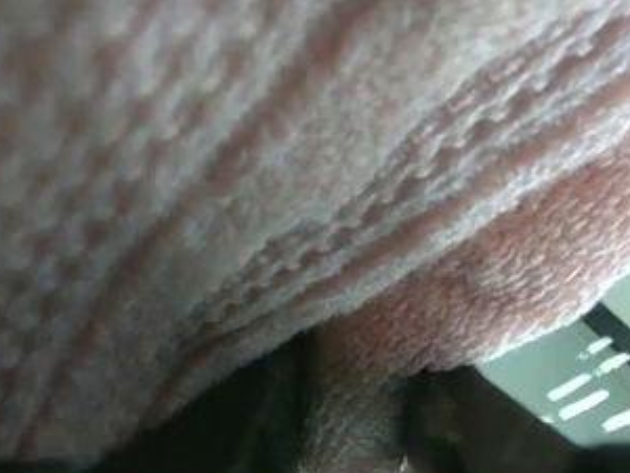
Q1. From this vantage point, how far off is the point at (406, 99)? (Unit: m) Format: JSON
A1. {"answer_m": 0.070}

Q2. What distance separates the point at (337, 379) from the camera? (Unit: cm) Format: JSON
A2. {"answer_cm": 10.9}

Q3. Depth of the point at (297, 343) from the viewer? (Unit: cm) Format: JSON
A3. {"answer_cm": 11.1}

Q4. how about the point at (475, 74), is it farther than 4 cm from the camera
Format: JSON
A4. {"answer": true}

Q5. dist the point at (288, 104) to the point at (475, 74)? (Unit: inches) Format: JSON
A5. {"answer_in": 0.6}

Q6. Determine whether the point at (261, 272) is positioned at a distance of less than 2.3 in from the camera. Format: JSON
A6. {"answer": false}

